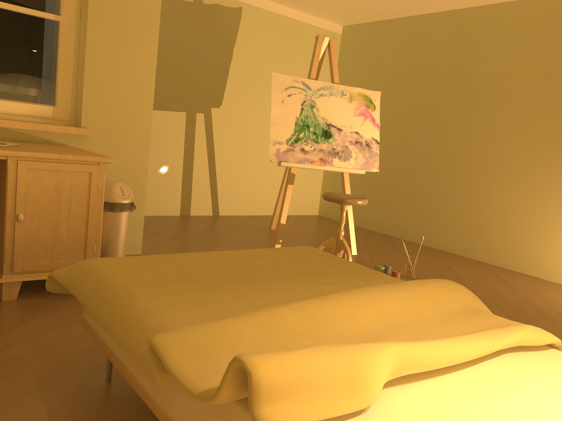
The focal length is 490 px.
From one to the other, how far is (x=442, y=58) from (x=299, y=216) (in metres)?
2.42

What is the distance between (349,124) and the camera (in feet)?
13.8

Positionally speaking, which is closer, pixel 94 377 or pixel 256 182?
pixel 94 377

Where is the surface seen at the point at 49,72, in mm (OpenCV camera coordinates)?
(-1430, -853, 3008)

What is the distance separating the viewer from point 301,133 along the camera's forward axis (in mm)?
3998

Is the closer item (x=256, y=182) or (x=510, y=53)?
(x=510, y=53)

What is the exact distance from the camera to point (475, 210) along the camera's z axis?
4685mm

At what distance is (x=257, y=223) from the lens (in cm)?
524

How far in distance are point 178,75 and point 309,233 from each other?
2.07 meters

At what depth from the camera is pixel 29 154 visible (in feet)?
7.37

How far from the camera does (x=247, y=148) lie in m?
5.52

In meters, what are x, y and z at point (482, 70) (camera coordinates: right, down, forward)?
(1.92, -1.33, 4.63)

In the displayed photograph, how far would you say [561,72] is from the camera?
4083 mm

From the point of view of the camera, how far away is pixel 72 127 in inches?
116

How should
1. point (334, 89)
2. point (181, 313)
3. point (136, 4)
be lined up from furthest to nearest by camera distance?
point (334, 89) > point (136, 4) > point (181, 313)

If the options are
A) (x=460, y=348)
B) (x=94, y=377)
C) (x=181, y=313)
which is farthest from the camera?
(x=94, y=377)

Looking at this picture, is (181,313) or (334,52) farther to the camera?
(334,52)

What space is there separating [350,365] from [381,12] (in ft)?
16.6

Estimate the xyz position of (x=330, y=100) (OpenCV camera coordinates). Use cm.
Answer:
(42, -93, 412)

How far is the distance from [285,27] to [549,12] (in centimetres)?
266

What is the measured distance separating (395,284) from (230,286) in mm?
538

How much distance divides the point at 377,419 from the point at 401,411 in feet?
0.22

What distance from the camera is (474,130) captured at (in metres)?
4.69
